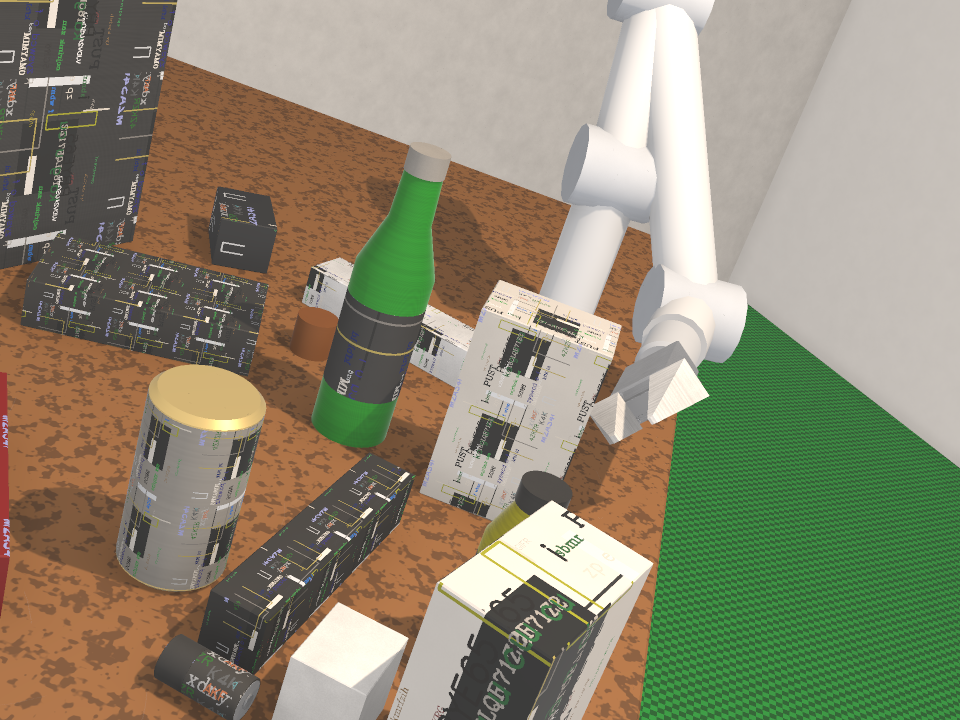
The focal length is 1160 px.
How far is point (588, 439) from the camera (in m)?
1.006
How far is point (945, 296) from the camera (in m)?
3.699
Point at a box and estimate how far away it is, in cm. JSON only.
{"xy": [303, 564], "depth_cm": 67.3}
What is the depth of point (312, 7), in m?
3.116
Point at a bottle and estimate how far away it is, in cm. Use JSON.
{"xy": [383, 310], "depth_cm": 82.9}
